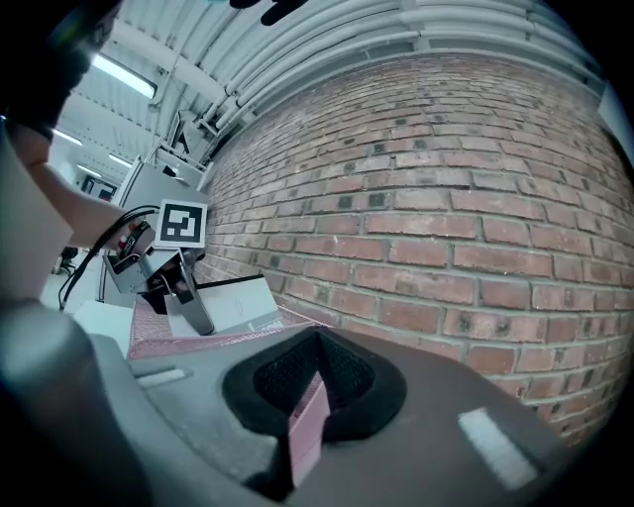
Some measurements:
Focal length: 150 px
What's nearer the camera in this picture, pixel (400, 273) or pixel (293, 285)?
Pixel (400, 273) is closer to the camera.
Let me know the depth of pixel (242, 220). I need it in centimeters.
Somewhere near 62.6 cm.
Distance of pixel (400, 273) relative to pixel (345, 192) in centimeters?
Looks like 24.6 cm.
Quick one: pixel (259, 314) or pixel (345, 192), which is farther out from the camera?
Pixel (345, 192), it's more distant.
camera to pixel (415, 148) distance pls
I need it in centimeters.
Looks like 29.8 cm.
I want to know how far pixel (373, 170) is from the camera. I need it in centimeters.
34.6 cm.
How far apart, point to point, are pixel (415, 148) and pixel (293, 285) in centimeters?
Estimated: 48.3 cm.
